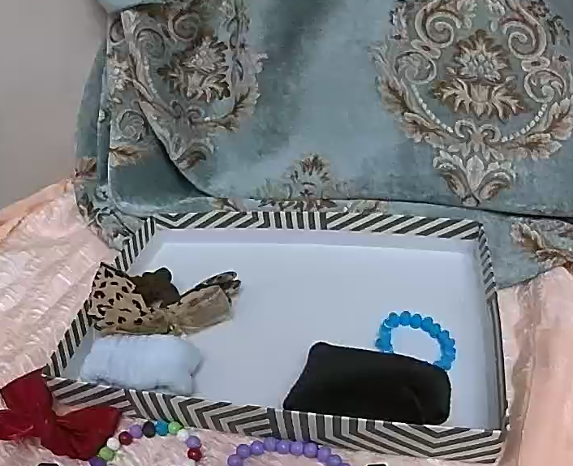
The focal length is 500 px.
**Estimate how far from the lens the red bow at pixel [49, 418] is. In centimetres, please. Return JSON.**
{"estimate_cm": 30.8}

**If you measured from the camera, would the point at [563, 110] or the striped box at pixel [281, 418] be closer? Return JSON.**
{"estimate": "striped box at pixel [281, 418]"}

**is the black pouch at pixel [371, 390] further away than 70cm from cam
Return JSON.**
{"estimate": false}

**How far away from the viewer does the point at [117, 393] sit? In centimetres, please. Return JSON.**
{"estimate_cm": 31.4}

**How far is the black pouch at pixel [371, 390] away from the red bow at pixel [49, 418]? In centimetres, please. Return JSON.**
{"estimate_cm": 22.4}

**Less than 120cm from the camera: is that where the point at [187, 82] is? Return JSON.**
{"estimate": true}

